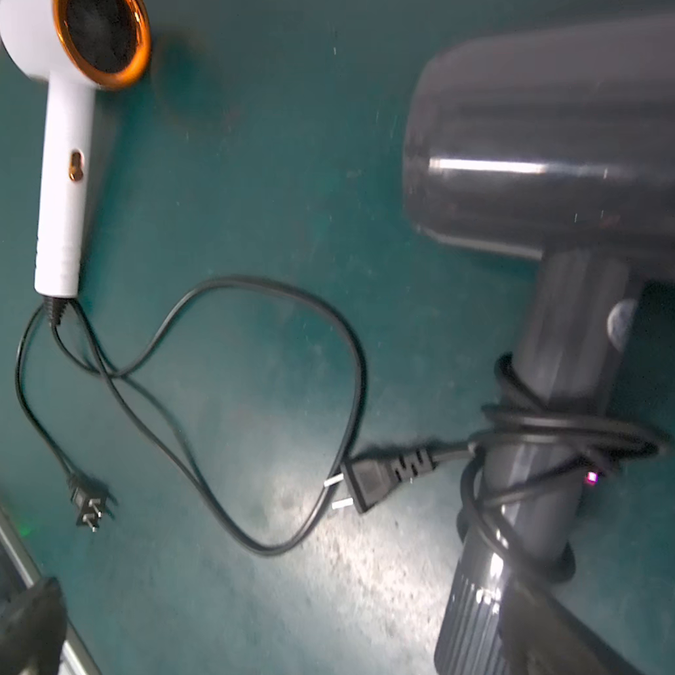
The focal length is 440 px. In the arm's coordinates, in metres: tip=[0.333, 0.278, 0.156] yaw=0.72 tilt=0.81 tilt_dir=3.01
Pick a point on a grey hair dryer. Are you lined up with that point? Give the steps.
Grey hair dryer: pixel (620, 139)
Spot straight below the gripper: (450, 495)
Gap right in the image ≈ 0.068 m
Gap up in the image ≈ 0.114 m
Image right, in the arm's axes = (cos(yaw), sin(yaw)) = (cos(0.72), sin(0.72)) = (0.752, 0.659)
Image up, in the arm's axes = (-sin(yaw), cos(yaw)) = (-0.659, 0.752)
Move = gap right × image right + gap up × image up = 0.068 × (0.752, 0.659) + 0.114 × (-0.659, 0.752) = (-0.024, 0.131) m
New position = tip + move = (0.333, 0.278) + (-0.024, 0.131) = (0.309, 0.409) m
Distance to move = √((-0.024)² + 0.131²) = 0.133 m
Lined up (within 0.02 m)? 0.133 ≥ 0.02, so no
